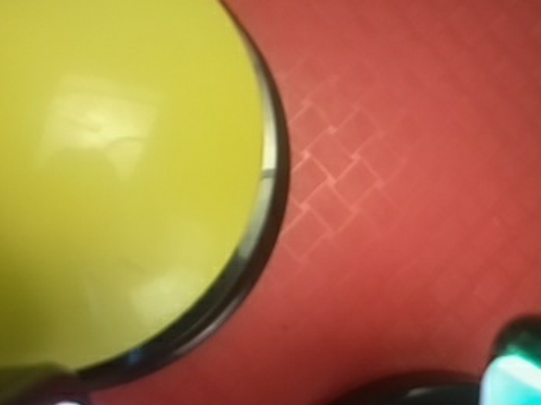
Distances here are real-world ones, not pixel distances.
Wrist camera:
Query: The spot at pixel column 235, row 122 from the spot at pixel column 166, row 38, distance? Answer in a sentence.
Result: The distance is about 1.6 cm.
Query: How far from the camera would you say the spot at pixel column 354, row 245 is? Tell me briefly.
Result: 11.2 cm.
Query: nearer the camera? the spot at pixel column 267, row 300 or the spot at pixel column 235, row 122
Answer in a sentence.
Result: The nearer one is the spot at pixel column 235, row 122.
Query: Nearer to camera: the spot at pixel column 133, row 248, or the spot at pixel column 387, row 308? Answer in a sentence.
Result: It looks like the spot at pixel column 133, row 248 is nearer.
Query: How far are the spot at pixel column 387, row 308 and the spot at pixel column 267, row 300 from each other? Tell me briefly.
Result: Just about 2.7 cm.
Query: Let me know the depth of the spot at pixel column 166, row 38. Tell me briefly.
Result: About 7.7 cm from the camera.
